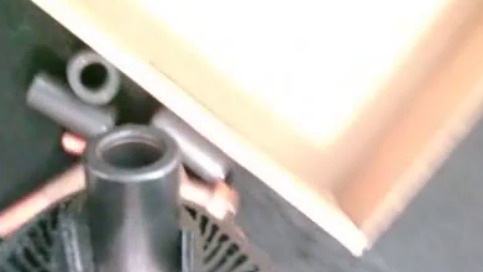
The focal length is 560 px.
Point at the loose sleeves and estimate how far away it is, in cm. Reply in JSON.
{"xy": [69, 100], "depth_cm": 23.0}
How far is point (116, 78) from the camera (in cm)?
22.4
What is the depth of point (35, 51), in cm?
24.1
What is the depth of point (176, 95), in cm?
20.6
